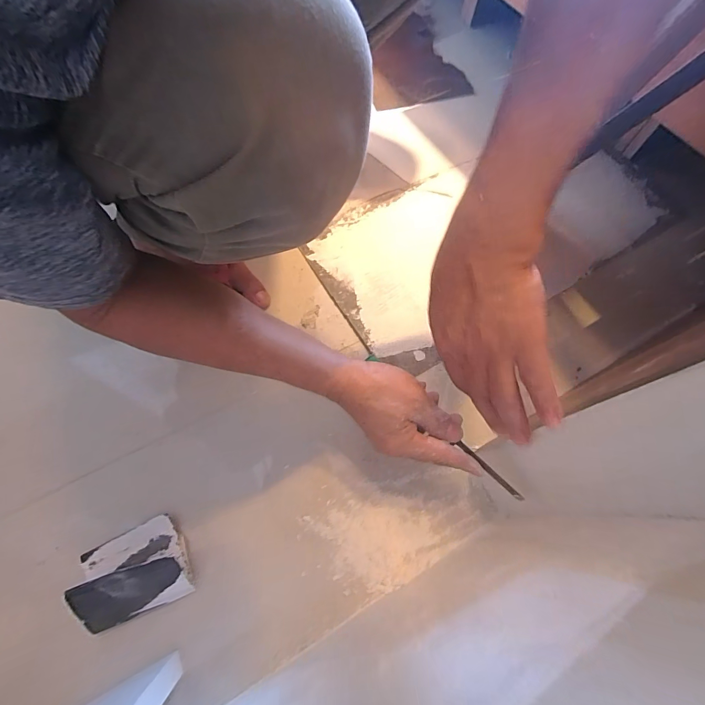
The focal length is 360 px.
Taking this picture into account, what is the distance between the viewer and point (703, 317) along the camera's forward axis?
0.54 m

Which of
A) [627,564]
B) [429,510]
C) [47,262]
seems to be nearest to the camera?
[627,564]

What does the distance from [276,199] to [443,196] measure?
1.638 feet

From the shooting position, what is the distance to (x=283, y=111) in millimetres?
169

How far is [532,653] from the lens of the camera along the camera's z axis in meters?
0.17

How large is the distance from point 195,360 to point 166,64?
0.741 feet

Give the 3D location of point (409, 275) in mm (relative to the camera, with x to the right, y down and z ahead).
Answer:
(86, -115, 545)

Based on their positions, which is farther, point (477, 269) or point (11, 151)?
point (477, 269)

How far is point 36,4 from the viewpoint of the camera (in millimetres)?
145

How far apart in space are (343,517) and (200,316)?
26.1 cm

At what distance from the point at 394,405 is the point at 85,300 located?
25.9cm

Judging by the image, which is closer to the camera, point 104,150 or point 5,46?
point 5,46

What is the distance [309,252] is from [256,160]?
37.8 cm

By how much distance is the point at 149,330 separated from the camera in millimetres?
304

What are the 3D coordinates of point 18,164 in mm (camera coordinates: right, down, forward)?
(-171, -96, 186)

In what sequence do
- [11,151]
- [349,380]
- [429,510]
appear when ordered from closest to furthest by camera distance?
[11,151] < [349,380] < [429,510]

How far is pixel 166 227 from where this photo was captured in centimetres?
23.2

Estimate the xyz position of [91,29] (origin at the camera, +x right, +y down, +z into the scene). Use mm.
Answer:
(-121, -150, 169)

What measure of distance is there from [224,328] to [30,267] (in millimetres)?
131

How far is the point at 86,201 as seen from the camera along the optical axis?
8.77 inches

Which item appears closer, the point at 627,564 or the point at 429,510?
the point at 627,564

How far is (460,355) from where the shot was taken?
28.4cm

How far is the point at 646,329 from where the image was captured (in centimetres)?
55.8
